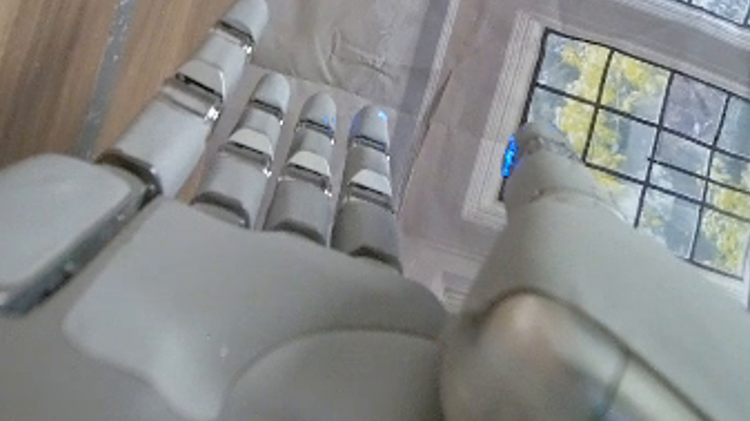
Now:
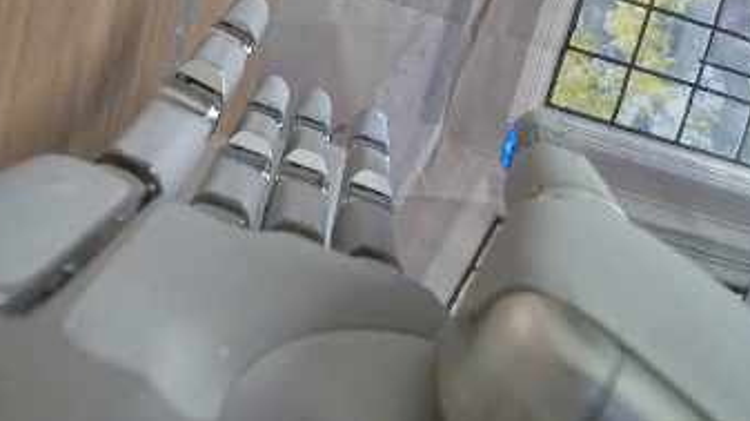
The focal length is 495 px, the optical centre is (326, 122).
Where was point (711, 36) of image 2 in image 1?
[657, 135]
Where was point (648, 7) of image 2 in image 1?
[595, 105]
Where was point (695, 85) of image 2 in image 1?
[645, 183]
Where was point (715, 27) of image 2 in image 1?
[660, 127]
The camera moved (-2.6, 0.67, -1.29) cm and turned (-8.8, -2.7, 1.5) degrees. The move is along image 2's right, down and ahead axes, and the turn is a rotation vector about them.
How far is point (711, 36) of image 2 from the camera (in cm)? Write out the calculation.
Match in image 1: (657, 135)
Lens distortion: small
With the camera's turn undone = (657, 135) rotated by (8.8, 2.7, -1.5) degrees = (694, 48)
Disparity in x = 694 - 711 = -17 px
Pixels from centre = 694 - 326 = 368 px
Depth = (focal length * move right - pixels from centre * move ahead) / disparity = (495 * (-2.6) - 368 * (-1.29)) / (-17) = (-1287 - (-474.72)) / (-17) = -812.28 / (-17) = 47.8 cm
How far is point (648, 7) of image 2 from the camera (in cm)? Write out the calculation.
Match in image 1: (595, 105)
Lens distortion: small, but non-square pixels can throw off triangulation
Estimated depth: about 47.7 cm
